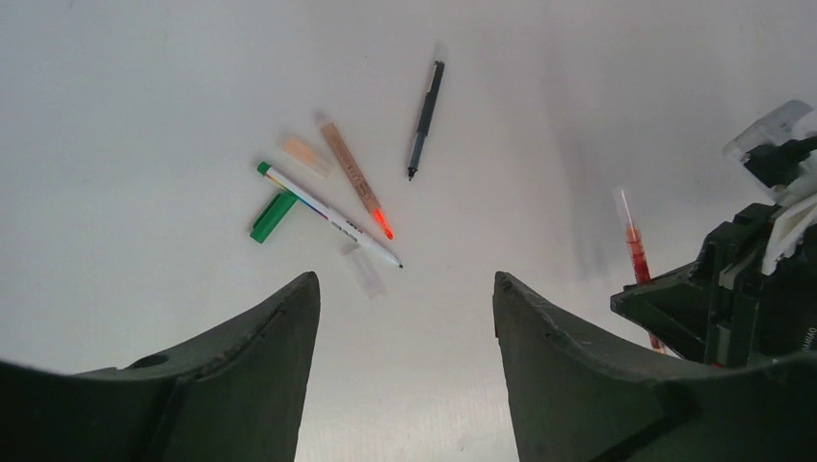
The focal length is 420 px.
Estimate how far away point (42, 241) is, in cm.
27.8
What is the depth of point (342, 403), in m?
0.32
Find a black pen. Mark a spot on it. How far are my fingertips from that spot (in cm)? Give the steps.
Where the fingertips would meet: pixel (406, 282), depth ≈ 14.9 cm
Black pen: pixel (433, 93), depth ≈ 34.7 cm
Ahead = object depth - fingertip depth = 34.7 - 14.9 = 19.8 cm
Right of the fingertips ≈ 2.0 cm
Down from the fingertips ≈ -13.4 cm
Straight-line distance = √(ahead² + right² + down²) = √(19.8² + 2.0² + (-13.4)²) = 24.0 cm
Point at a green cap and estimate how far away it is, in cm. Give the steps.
Position in the image: (281, 202)
Edge pixels: (253, 239), (290, 192)
Size in the image = √((290 - 253)² + (239 - 192)²) = 60 px
Physical size ≈ 4.4 cm
Distance from the camera = focal length × physical size / size in the image = 420 × 4.4 / 60 = 30.8 cm
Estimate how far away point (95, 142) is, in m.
0.29
